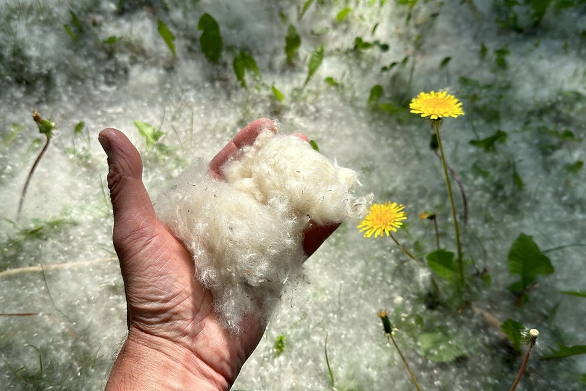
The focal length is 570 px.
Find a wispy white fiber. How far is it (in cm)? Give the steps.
Position in the image: (257, 220)
Endpoints: (196, 272), (327, 159)
Size in the image = sqrt((327 - 196)**2 + (272 - 159)**2) = 173 px
Physical size ~ 10.8 cm
Distance = focal length * physical size / size in the image = 570 * 10.8 / 173 = 35.6 cm
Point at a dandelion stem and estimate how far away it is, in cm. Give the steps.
Position in the image: (451, 197)
Endpoints: (436, 119), (463, 287)
Size in the image = sqrt((463 - 436)**2 + (287 - 119)**2) = 170 px
Physical size ~ 11.0 cm
Distance = focal length * physical size / size in the image = 570 * 11.0 / 170 = 36.9 cm
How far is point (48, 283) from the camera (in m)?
0.427
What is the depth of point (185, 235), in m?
0.359
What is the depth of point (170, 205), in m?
0.368
